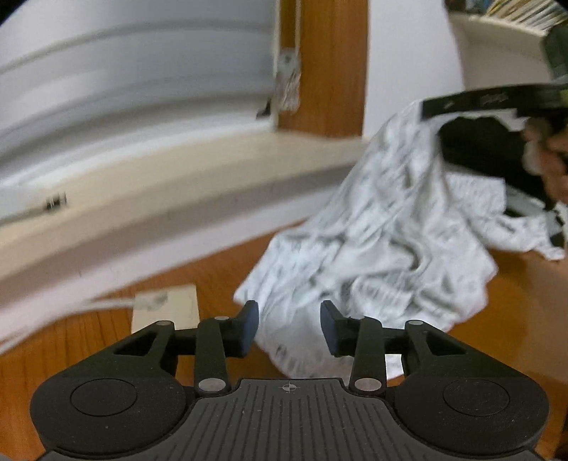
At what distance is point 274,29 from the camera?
0.284 meters

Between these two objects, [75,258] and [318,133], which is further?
[318,133]

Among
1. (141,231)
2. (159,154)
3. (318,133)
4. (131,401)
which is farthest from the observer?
(318,133)

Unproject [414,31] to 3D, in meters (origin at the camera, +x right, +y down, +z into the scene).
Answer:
(0.234, -0.397, 0.346)

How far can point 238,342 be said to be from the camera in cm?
9.0

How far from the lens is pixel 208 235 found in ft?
0.961

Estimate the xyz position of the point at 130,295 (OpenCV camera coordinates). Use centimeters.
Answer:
(-16.2, 5.6, 23.2)

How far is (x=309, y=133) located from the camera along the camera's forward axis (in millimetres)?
348

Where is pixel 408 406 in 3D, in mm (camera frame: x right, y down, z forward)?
(27, 39, 49)

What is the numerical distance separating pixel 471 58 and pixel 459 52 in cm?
12.2

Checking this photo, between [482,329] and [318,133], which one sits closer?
[482,329]

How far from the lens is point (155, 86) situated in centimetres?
23.7

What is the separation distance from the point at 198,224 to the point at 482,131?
0.631 metres

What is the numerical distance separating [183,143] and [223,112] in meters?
0.071

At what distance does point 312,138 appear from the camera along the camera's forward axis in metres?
0.336

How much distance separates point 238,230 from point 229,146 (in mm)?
99

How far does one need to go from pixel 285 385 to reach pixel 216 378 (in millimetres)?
18

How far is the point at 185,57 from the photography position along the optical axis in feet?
0.792

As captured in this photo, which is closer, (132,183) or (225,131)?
(132,183)

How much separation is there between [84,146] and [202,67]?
168 millimetres

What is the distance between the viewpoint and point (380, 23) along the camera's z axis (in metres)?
0.295

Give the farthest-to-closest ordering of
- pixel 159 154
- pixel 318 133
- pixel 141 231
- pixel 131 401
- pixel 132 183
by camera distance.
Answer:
pixel 318 133
pixel 159 154
pixel 141 231
pixel 132 183
pixel 131 401

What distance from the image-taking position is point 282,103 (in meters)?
0.335
